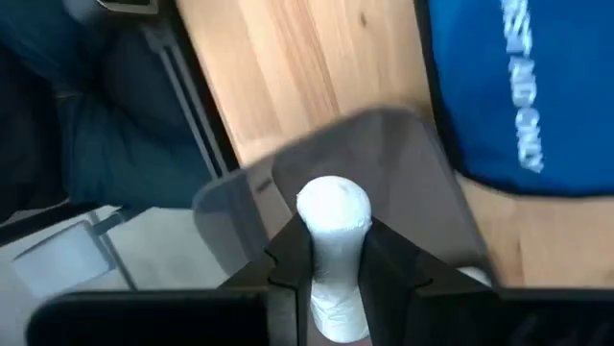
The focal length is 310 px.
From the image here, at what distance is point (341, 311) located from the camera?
0.106 meters

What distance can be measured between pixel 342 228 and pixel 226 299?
0.179 feet

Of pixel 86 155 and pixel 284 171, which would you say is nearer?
pixel 284 171

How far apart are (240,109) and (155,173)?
35.7cm

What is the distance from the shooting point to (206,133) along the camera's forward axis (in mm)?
255

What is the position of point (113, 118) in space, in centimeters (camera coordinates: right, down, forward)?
(-33.5, -9.1, 54.0)

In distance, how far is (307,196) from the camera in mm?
94

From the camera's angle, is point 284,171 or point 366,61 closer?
point 366,61

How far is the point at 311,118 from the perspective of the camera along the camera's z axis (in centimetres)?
22.3

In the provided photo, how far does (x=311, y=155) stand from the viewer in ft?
0.767

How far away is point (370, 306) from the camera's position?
0.084m

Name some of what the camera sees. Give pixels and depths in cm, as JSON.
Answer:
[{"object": "white medicine roll", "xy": [332, 236], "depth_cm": 8.7}, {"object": "grey tray", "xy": [388, 158], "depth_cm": 21.4}]

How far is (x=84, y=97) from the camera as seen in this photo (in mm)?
543

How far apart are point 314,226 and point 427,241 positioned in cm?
16.7

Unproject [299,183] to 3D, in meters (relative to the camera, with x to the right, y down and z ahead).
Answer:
(-0.005, 0.009, 0.246)

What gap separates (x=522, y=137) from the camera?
5.46 inches

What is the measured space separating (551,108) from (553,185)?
3.7cm

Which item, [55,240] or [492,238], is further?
[55,240]
